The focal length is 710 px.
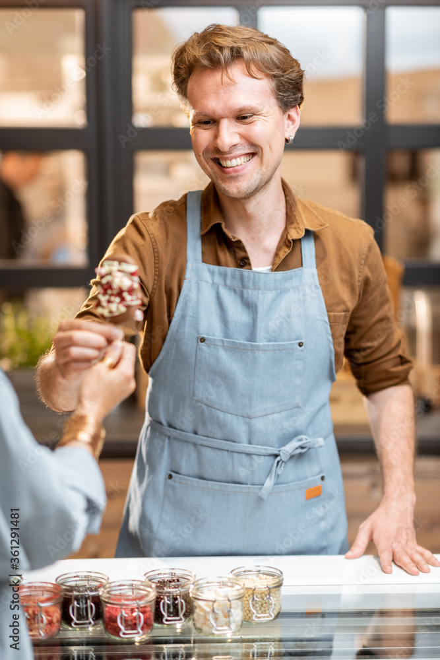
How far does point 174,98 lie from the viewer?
11.0ft

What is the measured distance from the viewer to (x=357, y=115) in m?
3.49

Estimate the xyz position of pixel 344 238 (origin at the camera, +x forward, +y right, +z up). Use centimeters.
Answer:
(157, 28, 20)

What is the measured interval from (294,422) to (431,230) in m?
2.37

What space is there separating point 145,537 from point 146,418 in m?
0.26

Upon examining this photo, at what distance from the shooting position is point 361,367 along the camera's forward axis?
167 centimetres

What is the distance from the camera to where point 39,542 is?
716mm

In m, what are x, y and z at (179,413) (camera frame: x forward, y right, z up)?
(1.45, -0.08, -0.17)

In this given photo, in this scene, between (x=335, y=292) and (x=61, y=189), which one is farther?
(x=61, y=189)

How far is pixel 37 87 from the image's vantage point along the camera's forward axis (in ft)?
11.1

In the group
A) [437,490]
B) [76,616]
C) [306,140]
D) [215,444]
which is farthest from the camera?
[306,140]

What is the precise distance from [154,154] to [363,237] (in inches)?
80.7

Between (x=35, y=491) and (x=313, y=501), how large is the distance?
2.97 feet

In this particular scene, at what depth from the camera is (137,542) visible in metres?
1.53

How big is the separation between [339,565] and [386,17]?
275cm

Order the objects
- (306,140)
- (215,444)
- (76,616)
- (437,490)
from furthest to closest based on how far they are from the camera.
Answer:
(306,140), (437,490), (215,444), (76,616)

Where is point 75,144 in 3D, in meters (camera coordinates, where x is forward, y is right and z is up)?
(3.31, -0.68, 0.87)

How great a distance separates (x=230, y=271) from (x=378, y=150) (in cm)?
217

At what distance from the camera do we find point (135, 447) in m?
2.88

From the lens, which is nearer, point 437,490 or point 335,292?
point 335,292

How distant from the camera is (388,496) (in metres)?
1.49

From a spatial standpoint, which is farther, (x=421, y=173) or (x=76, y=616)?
(x=421, y=173)

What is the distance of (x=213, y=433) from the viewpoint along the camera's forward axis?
1427 millimetres
